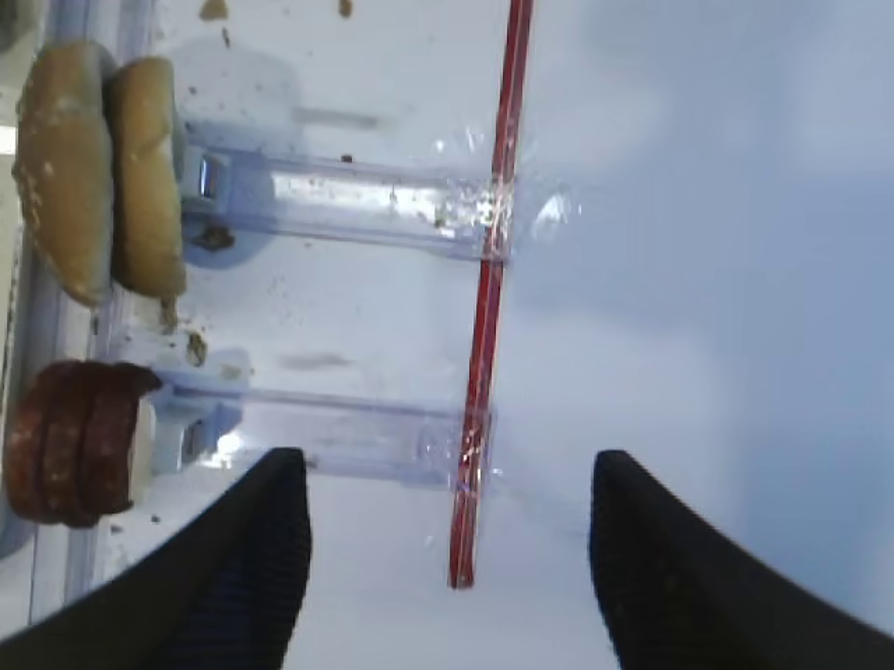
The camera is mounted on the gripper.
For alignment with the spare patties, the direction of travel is left.
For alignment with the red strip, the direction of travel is right.
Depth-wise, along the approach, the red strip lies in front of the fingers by 189 mm.
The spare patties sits 242 mm from the camera.
